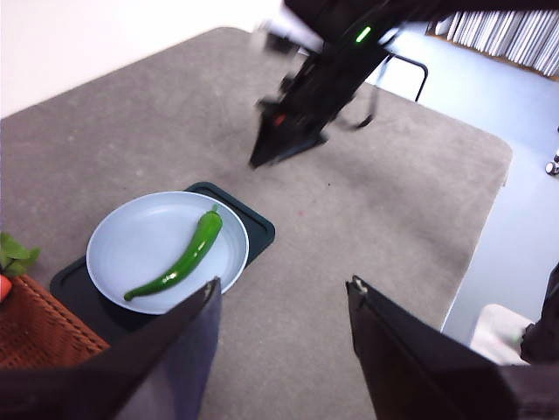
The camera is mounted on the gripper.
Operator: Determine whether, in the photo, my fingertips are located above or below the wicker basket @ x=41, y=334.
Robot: The fingertips appear above the wicker basket @ x=41, y=334 in the photo.
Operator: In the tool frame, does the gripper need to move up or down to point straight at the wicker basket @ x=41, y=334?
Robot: Move down.
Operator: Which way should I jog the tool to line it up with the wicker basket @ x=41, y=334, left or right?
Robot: I'm going with left.
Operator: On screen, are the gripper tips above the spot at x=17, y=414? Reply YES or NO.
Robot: YES.
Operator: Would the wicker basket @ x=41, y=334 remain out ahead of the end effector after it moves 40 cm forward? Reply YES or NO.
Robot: NO
